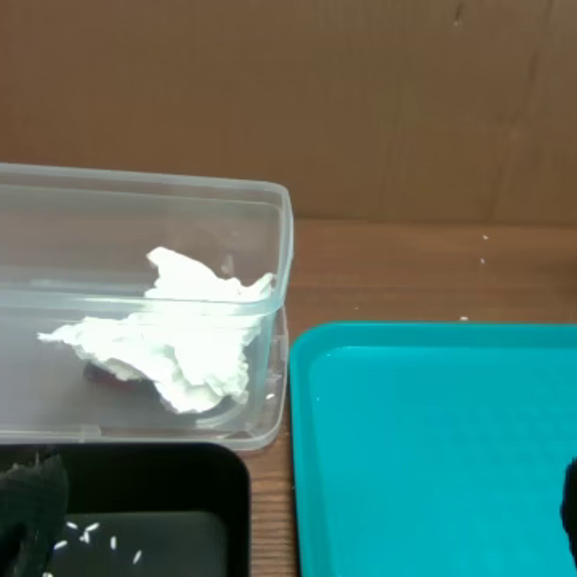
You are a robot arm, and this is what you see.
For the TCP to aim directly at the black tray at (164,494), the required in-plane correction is 7.7cm to the left and 13.6cm down.
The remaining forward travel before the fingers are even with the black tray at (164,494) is 11.9cm.
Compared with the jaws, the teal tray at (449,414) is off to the right.
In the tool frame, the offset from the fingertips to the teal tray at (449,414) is 8.9cm to the right, 15.6cm down and 20.6cm forward.
